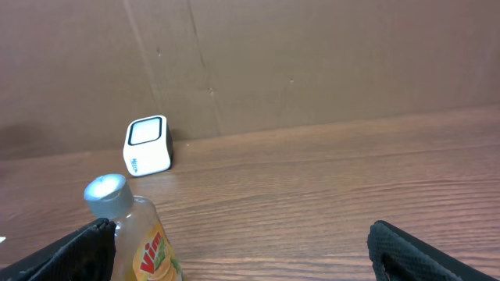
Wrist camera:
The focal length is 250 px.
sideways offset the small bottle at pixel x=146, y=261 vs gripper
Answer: The TCP must translate sideways to align with the small bottle at pixel x=146, y=261, by 3.4 inches left.
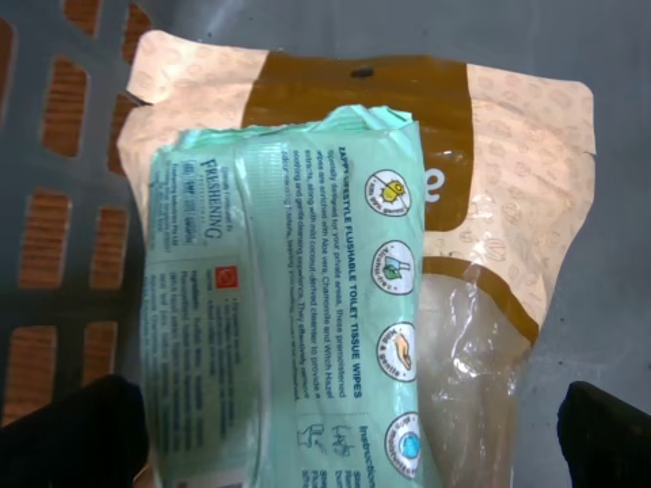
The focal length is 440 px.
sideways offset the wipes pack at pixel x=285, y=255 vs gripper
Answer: The TCP must translate sideways to align with the wipes pack at pixel x=285, y=255, by 0.5 inches left.
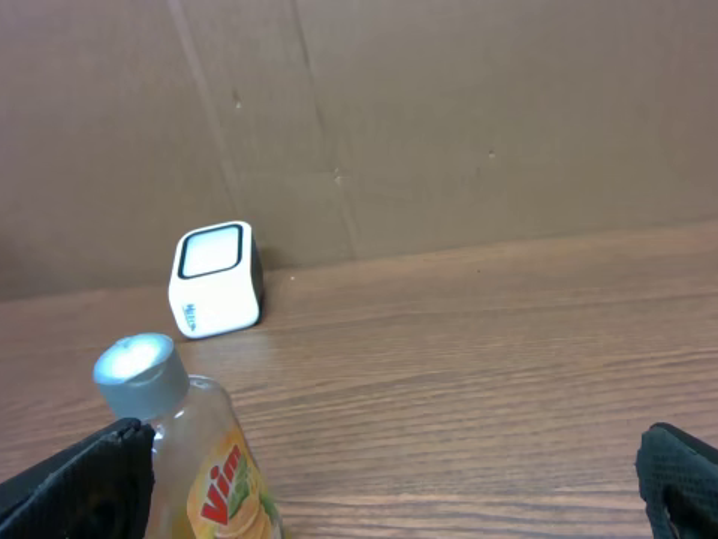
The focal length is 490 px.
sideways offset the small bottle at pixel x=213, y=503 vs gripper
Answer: The TCP must translate sideways to align with the small bottle at pixel x=213, y=503, by 3.4 inches left.
